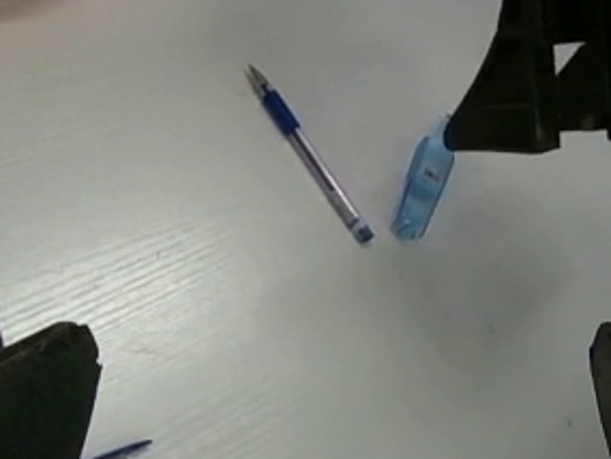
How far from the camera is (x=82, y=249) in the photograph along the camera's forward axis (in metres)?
0.430

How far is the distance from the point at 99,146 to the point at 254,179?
8.8 centimetres

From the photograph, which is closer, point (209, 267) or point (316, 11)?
point (209, 267)

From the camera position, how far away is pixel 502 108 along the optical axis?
1.379 ft

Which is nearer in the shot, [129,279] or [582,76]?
[582,76]

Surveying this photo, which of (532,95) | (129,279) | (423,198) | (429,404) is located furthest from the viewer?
(423,198)

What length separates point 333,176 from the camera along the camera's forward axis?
20.52 inches

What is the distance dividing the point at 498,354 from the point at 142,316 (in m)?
0.217

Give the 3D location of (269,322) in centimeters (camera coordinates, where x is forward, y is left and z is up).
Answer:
(45.2, 1.9, -5.0)

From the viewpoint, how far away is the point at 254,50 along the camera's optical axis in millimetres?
548

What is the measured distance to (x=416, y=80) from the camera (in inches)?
23.61

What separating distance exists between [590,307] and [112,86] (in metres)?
0.340

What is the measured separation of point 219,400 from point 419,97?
0.277 m

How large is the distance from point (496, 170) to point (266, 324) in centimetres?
22.7

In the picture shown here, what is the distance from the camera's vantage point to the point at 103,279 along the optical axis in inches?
16.81

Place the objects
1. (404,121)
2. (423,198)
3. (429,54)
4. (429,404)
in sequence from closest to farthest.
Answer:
(429,404)
(423,198)
(404,121)
(429,54)

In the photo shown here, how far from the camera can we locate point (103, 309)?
0.419 m

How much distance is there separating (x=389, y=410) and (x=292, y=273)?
93 millimetres

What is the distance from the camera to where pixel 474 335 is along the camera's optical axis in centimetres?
50.6

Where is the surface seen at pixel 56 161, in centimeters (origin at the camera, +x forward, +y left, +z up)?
(45.0, 12.9, 3.5)

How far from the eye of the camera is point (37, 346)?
132 mm

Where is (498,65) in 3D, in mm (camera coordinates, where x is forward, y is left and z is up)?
(416, -97, 82)

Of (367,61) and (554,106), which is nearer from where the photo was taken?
(554,106)
